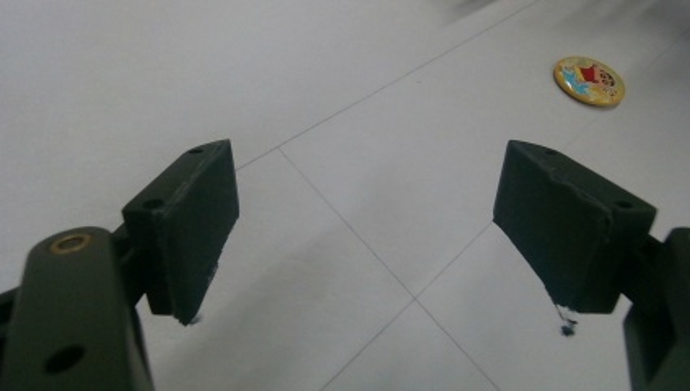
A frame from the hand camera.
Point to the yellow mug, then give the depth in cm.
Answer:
not in this picture
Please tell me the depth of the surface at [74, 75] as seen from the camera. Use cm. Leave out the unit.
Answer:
17.4
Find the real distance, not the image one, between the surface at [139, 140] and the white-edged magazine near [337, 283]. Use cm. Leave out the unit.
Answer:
can't see any white-edged magazine
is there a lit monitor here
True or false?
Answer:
false
